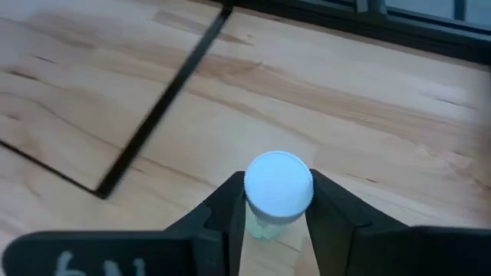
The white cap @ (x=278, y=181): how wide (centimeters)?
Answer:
2.5 cm
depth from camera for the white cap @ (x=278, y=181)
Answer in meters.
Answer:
0.089 m
